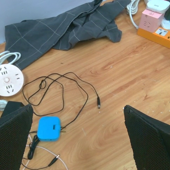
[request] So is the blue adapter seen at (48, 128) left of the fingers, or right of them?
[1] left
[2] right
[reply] 1
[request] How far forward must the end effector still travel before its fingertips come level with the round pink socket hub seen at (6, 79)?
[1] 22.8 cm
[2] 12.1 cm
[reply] 1
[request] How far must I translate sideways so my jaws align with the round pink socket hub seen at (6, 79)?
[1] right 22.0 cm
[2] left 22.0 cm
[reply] 2
